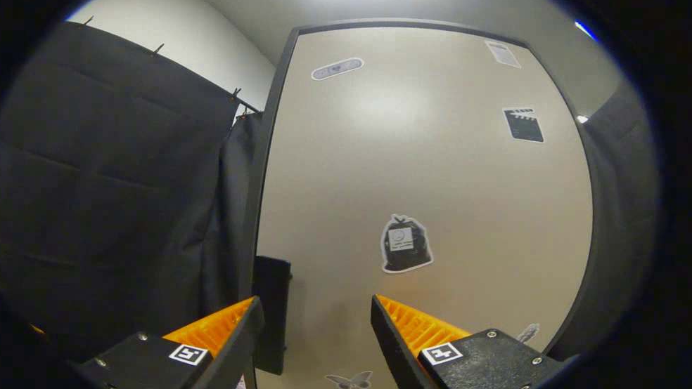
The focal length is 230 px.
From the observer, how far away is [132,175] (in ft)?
1.752

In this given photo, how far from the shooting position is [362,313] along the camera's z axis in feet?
0.574

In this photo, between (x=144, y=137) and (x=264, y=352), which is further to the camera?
(x=144, y=137)

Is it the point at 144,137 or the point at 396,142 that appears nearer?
the point at 396,142

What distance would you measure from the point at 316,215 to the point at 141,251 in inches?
29.58

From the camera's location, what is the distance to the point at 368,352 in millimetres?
164

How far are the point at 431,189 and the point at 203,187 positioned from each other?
0.971 meters

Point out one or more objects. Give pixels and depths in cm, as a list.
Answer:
- pale grey cabinet door (429, 221): 18.0 cm
- black handle (272, 323): 15.4 cm

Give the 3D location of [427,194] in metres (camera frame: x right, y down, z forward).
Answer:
(0.070, -0.001, 0.184)

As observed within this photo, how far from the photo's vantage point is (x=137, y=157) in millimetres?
559

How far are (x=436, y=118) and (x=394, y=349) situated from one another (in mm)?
212

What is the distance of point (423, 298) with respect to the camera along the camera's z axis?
16.7cm

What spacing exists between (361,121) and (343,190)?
0.081m

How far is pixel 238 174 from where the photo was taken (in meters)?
0.898

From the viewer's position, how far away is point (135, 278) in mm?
437

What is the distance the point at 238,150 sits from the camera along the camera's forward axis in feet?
3.196

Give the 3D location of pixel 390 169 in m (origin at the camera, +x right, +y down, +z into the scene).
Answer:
(0.040, -0.025, 0.196)
